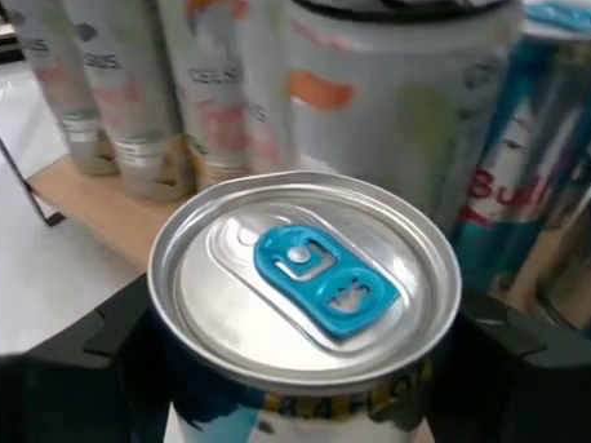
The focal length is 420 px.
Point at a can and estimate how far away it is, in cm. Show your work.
Location: (293, 248)
Edges: (155, 306), (457, 306)
Apparent span = 457 - 155 = 302 px
True span ≈ 4.7 cm
Depth = focal length * true span / apparent span = 420 * 4.7 / 302 = 6.5 cm
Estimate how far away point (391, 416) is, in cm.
6.2
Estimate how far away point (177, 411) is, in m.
0.08
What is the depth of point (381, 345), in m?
0.06
